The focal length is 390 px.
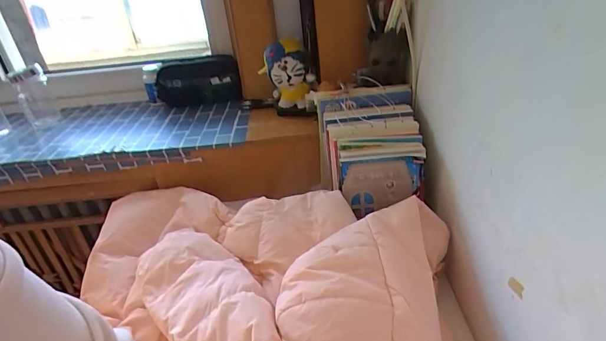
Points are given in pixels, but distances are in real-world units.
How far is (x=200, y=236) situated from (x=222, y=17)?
0.52 meters

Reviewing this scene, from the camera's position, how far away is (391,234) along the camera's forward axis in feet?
1.95

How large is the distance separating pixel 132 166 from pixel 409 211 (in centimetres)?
59.4

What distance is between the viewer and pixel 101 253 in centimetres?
74.2

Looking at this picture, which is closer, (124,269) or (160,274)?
(160,274)

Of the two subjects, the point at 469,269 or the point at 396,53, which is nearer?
the point at 469,269

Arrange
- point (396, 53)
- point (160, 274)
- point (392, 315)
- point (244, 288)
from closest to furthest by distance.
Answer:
point (392, 315) < point (244, 288) < point (160, 274) < point (396, 53)

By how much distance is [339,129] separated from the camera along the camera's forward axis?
732mm

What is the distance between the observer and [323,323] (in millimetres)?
479

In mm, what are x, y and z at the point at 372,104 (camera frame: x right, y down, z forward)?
(137, -130, 768)

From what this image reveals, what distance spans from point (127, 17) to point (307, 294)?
5.881 feet

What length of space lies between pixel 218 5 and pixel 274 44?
0.19m

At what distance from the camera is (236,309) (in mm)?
513

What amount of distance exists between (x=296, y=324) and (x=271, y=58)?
0.57 m

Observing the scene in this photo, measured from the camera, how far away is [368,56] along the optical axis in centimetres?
87.3

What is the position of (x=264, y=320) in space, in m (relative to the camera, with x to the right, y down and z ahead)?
(-0.049, 0.191, 0.501)

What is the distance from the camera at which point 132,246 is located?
0.75 metres

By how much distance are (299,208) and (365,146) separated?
0.16 meters

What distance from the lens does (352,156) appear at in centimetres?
68.6

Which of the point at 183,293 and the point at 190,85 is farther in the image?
the point at 190,85

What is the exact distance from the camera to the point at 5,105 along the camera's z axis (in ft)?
3.15

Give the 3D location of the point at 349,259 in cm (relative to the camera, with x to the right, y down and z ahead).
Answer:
(6.6, 12.5, 55.2)

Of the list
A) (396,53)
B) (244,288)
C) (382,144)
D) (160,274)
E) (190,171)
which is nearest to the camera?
(244,288)
